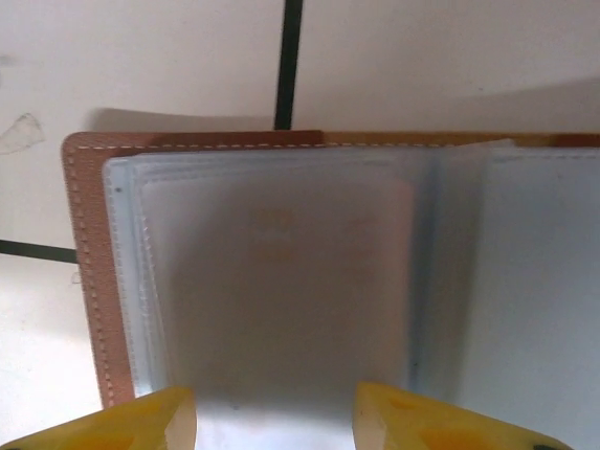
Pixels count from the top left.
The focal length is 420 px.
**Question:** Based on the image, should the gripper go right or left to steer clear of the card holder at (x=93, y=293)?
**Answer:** right

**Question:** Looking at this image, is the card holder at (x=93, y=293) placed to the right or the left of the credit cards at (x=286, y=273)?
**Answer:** left

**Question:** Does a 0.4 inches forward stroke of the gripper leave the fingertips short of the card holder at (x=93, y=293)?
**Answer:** yes

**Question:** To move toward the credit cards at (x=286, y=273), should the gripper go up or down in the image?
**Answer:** up

